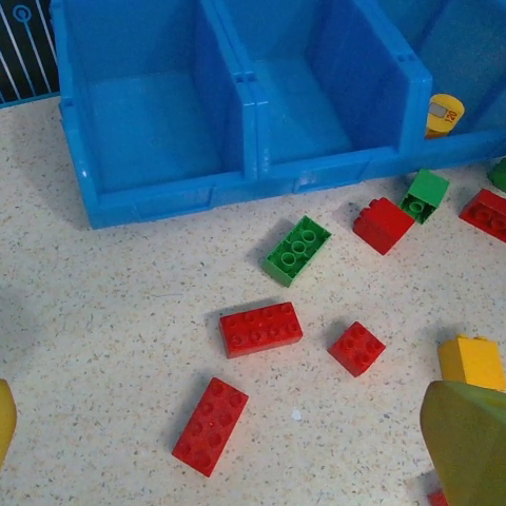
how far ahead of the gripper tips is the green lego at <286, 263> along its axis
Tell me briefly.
26.4 centimeters forward.
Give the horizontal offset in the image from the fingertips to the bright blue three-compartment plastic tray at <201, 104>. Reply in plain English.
Roughly 1.9 centimeters to the left for the bright blue three-compartment plastic tray at <201, 104>.
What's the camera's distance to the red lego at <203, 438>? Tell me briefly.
Its depth is about 29.7 centimeters.
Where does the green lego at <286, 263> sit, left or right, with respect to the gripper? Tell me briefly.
Right!
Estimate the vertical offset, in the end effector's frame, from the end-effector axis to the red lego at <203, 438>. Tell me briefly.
Moving 18.2 centimeters down aligns it.
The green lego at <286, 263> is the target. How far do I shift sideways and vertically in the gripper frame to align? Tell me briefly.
Move 6.4 centimeters to the right and 10.7 centimeters down.
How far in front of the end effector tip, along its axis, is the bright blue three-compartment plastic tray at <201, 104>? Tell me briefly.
Looks like 43.9 centimeters.
